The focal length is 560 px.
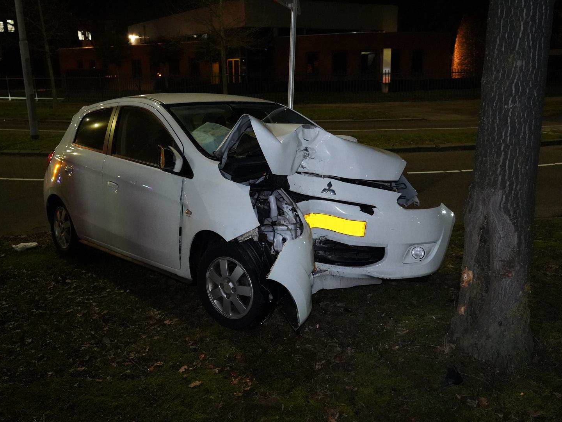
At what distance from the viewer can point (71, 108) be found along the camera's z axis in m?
27.9

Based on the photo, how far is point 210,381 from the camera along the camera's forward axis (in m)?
3.76

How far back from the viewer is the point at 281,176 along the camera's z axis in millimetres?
4410

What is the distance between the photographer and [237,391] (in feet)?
11.9

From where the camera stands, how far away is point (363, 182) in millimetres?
4652

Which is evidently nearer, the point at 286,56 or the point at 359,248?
the point at 359,248

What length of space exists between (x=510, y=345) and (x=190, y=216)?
2.50 m

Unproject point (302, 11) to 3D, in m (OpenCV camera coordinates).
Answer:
(1.56, -14.61, 41.33)

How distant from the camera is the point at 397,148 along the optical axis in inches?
532

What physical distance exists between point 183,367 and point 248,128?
1896 millimetres

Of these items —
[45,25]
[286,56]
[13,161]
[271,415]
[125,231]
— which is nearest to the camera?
[271,415]

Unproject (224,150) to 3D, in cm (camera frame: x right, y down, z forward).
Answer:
(-44, -46, 432)

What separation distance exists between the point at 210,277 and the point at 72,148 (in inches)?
99.0

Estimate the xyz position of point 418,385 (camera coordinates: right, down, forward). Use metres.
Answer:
(0.88, 1.12, 3.63)

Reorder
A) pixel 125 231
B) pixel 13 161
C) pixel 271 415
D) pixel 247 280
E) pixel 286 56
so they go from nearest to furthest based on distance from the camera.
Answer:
pixel 271 415 → pixel 247 280 → pixel 125 231 → pixel 13 161 → pixel 286 56

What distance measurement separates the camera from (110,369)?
392 cm

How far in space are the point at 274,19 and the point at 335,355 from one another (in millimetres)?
37179

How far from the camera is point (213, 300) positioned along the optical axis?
4483mm

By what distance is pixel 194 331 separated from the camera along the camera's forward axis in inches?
176

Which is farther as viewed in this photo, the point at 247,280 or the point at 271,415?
the point at 247,280

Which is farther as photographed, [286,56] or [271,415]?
[286,56]

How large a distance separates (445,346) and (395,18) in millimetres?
45898

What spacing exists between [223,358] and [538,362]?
216 cm
